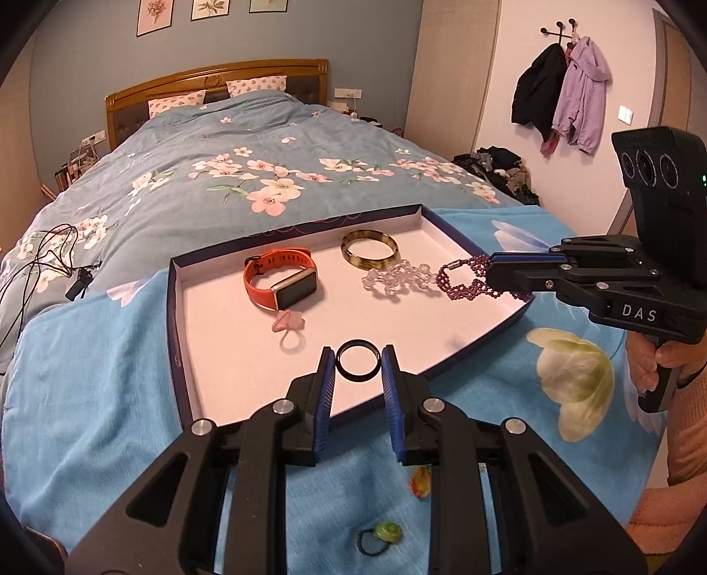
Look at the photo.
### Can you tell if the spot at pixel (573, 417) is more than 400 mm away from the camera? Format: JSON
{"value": false}

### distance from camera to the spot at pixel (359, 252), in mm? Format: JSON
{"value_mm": 294}

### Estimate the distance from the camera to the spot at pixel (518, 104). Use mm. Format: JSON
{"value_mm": 1186}

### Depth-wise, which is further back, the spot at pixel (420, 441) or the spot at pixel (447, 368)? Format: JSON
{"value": "spot at pixel (447, 368)"}

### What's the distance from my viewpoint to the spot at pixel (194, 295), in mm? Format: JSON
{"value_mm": 222}

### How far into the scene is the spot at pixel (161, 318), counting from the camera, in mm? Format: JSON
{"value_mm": 195}

